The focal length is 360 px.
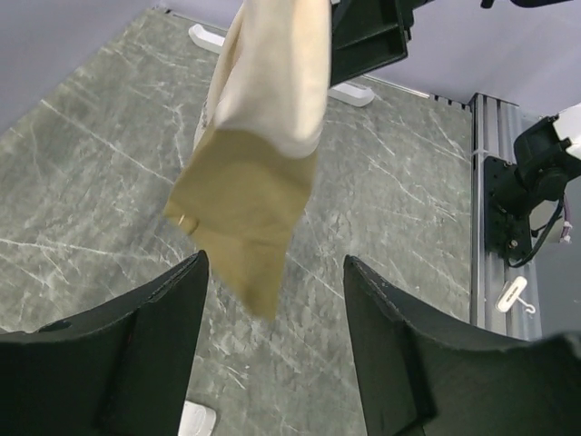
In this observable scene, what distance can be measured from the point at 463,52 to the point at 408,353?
77.8 centimetres

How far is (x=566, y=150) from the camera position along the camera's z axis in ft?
1.436

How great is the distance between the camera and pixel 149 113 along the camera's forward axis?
1.892ft

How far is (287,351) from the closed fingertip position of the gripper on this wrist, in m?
0.292

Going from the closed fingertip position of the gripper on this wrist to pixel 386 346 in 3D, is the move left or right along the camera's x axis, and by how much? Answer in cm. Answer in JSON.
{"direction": "right", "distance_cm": 2.9}

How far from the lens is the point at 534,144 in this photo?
47.7cm

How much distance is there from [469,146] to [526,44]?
0.213 metres

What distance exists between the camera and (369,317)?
0.105 metres

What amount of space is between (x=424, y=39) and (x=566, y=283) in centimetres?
49.8

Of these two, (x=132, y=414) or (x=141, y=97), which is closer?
(x=132, y=414)

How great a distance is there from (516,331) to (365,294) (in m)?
0.461

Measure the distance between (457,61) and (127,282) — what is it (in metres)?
0.717

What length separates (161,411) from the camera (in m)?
0.098

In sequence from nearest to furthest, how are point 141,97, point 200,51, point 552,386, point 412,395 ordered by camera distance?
point 552,386 < point 412,395 < point 141,97 < point 200,51

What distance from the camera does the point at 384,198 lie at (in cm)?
55.3

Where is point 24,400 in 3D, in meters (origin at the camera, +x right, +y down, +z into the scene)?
(-0.040, 0.027, 0.053)

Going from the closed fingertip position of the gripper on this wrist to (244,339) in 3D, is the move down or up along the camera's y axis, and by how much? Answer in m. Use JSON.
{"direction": "down", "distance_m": 0.119}

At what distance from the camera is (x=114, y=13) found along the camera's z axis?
2.163 ft

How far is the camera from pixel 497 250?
52.4 cm

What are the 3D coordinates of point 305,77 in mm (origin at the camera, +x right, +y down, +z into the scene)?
(7, -62, 154)

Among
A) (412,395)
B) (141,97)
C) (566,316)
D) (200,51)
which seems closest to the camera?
(412,395)

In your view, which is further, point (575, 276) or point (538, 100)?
point (538, 100)

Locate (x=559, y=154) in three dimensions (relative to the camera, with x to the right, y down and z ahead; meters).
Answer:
(0.342, -0.083, 0.444)

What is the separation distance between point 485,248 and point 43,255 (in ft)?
1.964

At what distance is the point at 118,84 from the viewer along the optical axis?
1.976ft

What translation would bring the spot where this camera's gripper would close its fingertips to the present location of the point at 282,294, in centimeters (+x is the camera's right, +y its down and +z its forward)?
(-0.2, 7.5, 29.6)

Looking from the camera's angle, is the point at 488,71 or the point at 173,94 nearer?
the point at 173,94
